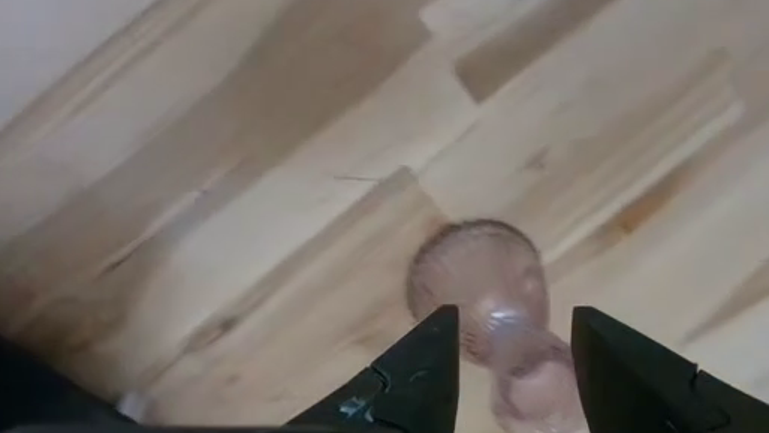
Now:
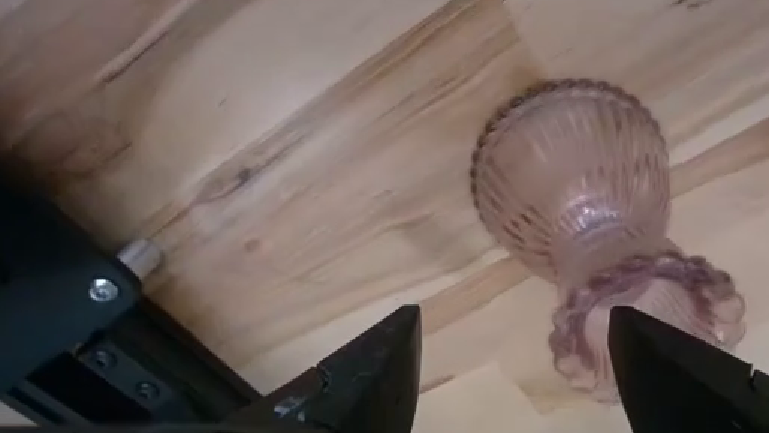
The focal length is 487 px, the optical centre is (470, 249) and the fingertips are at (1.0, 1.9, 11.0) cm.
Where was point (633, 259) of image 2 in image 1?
[533, 348]
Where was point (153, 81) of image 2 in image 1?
[149, 265]
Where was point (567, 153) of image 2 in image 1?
[475, 273]
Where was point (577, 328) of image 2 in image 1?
[507, 397]
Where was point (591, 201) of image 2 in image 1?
[498, 307]
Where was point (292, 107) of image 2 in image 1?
[266, 267]
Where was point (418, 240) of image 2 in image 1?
[372, 350]
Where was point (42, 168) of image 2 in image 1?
[44, 346]
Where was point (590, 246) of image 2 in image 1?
[506, 338]
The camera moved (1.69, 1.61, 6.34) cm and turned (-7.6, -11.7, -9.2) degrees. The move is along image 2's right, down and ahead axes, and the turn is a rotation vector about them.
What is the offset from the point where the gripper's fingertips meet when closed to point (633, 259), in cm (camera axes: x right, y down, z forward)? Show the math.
In image 1: (533, 348)
Lens distortion: small
With the camera's turn undone = (533, 348) rotated by (7.6, 11.7, 9.2) degrees = (623, 302)
Parallax in y = 302 - 259 = 43 px
Pixels from centre = 302 - 249 = 53 px
Depth = (focal length * move down - pixels from centre * move ahead) / parallax = (487 * 1.61 - 53 * 6.34) / 43 = (784.07 - 336.02) / 43 = 448.05 / 43 = 10.4 cm
Right of the camera = (x - centre x) * depth / focal length = (633 - 470) * 10.4 / 487 = 3.5 cm
Down from the camera = (y - centre y) * depth / focal length = (259 - 249) * 10.4 / 487 = 0.2 cm
From the fingertips = (right, down, depth) - fingertips = (3.5, 0.2, 10.4) - (1.0, 1.9, 11.0) = (2.5, -1.7, -0.6) cm
Is that point where the fingertips would close? maybe
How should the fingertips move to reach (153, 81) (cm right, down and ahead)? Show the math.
In image 1: (149, 265)
Lens distortion: small
With the camera's turn undone = (149, 265) rotated by (7.6, 11.7, 9.2) degrees = (280, 163)
Parallax in x = 280 - 153 = 127 px
Pixels from centre = 280 - 470 = -190 px
Depth = (focal length * move right - pixels from centre * move ahead) / parallax = (487 * 1.69 - (-190) * 6.34) / 127 = (823.03 - (-1204.6)) / 127 = 2027.63 / 127 = 16.0 cm
Right of the camera ~ -10.6 cm
Down from the camera ~ -5.6 cm
From the fingertips = (right, down, depth) - fingertips = (-10.6, -5.6, 16.0) - (1.0, 1.9, 11.0) = (-11.6, -7.5, 5.0) cm
Is that point where the fingertips would close? no
